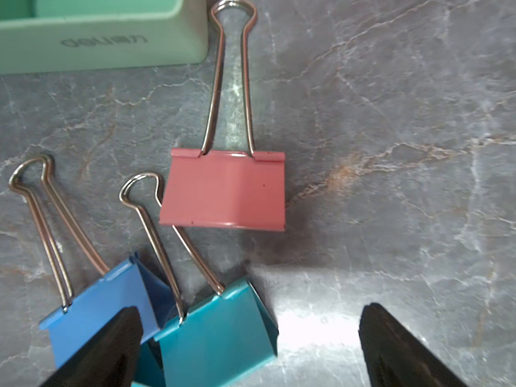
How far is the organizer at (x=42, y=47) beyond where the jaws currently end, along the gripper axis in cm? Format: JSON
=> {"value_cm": 4.4}
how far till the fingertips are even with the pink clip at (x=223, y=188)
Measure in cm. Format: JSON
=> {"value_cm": 3.2}
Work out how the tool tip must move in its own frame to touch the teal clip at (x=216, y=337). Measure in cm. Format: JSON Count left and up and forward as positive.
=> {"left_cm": 1.6, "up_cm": -2.7, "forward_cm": 1.0}
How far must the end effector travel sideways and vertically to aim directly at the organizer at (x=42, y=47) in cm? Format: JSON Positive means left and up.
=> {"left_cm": 7.8, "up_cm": 8.2}
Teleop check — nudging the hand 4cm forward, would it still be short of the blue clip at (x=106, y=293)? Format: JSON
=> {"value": false}
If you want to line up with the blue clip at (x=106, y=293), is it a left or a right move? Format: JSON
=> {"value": "left"}
